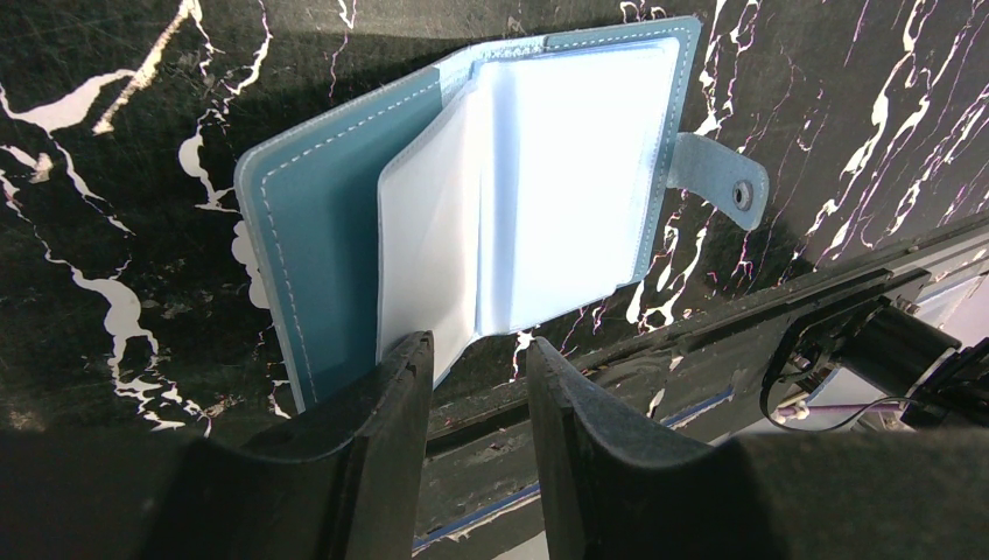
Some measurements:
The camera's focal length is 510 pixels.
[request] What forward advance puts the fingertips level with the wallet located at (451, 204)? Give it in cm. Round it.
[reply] 3 cm
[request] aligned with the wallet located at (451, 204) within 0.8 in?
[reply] no
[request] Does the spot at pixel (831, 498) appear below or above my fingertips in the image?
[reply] below
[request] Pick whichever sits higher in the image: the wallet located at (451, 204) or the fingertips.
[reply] the wallet located at (451, 204)
